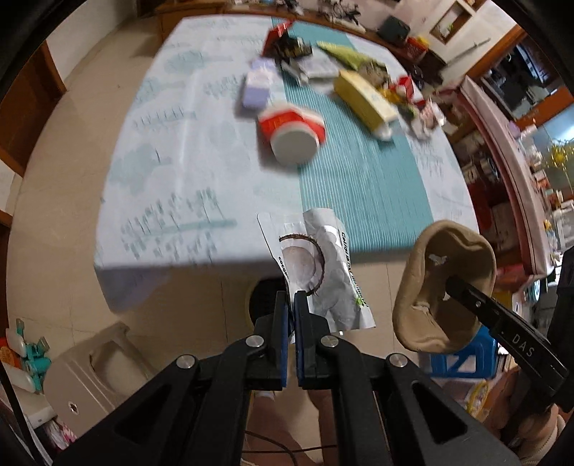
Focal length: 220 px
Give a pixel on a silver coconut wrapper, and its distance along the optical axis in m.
(323, 265), 0.129 m
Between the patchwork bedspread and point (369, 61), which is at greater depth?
Can't see any patchwork bedspread.
